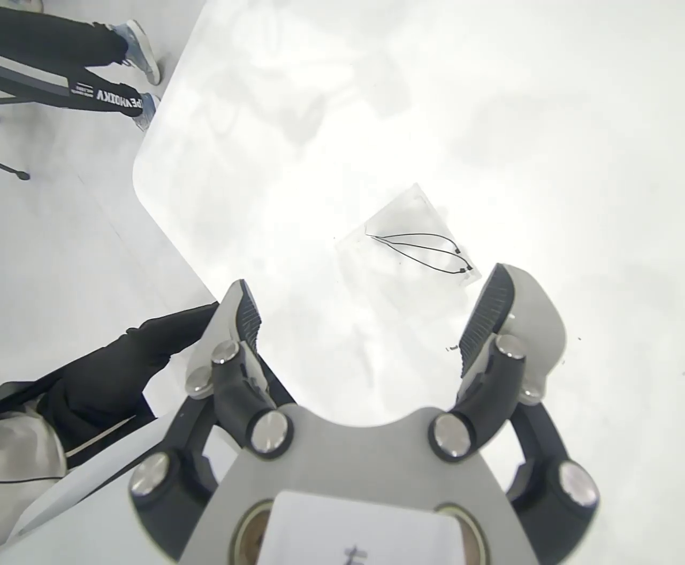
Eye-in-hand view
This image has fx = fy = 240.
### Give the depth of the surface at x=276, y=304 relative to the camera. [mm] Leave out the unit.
309

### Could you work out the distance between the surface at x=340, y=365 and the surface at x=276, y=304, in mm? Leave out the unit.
112

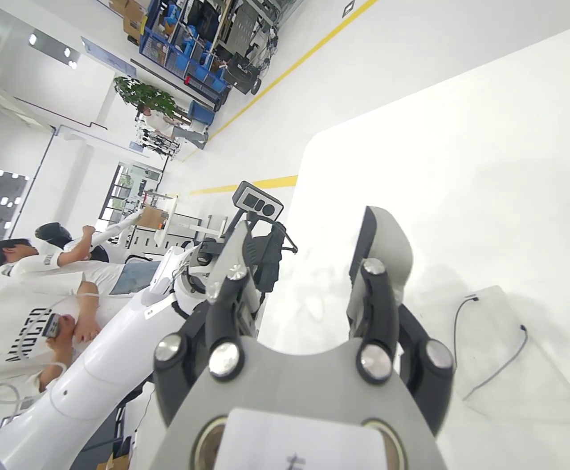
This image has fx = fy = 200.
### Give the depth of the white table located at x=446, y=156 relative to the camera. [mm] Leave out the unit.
281

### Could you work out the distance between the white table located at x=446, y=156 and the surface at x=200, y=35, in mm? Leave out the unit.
5250

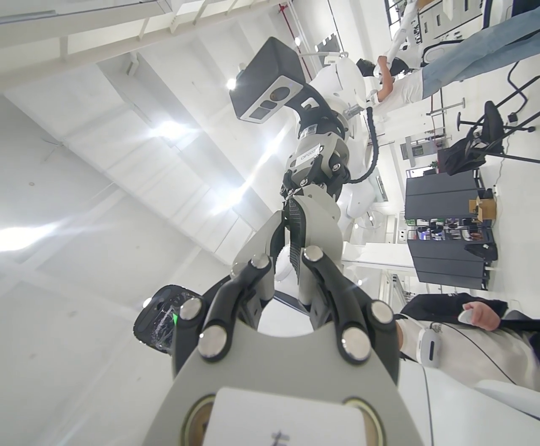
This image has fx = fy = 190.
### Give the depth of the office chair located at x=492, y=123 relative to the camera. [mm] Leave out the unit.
1744

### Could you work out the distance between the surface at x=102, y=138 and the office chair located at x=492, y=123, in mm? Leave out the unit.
5598

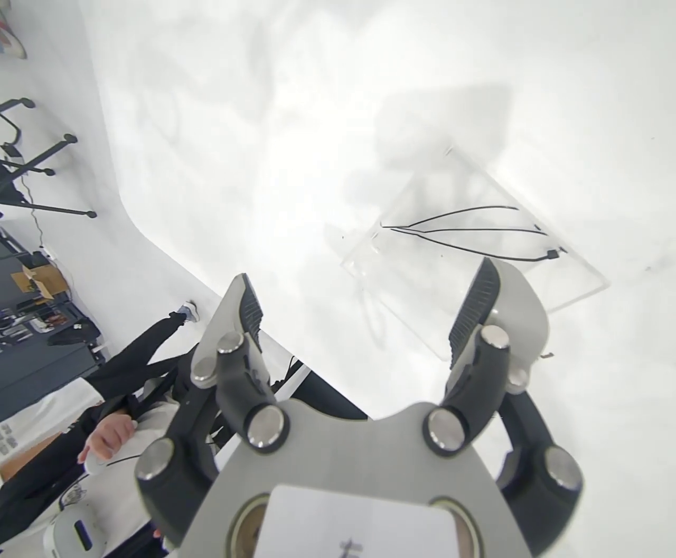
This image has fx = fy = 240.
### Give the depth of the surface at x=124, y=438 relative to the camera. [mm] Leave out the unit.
681

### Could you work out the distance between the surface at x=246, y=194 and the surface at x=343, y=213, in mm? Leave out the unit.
102

